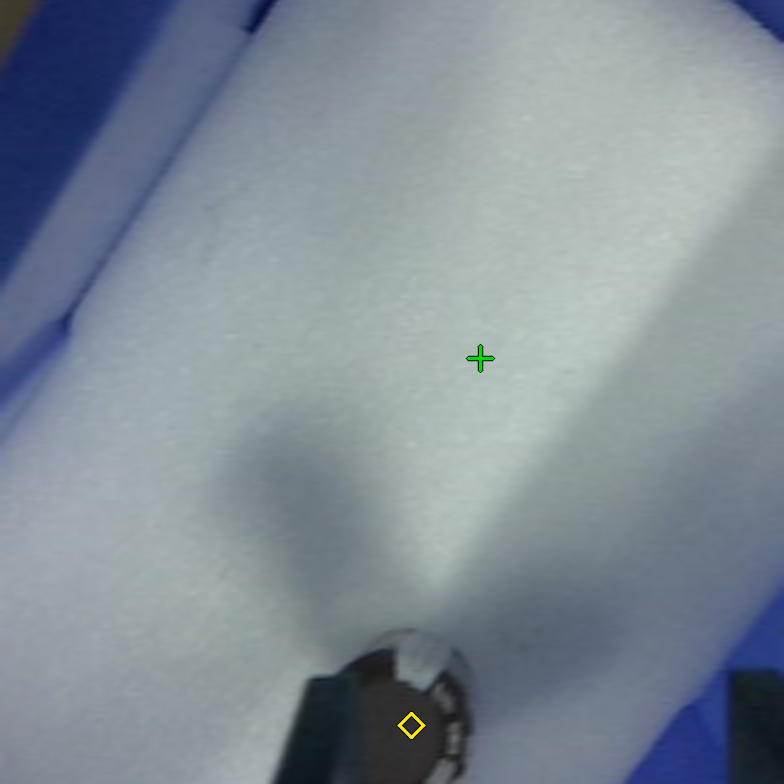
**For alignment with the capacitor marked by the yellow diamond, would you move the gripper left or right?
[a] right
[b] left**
b

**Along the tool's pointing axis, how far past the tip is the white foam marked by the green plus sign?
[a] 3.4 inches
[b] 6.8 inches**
a

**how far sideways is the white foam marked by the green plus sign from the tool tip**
0.3 inches to the left

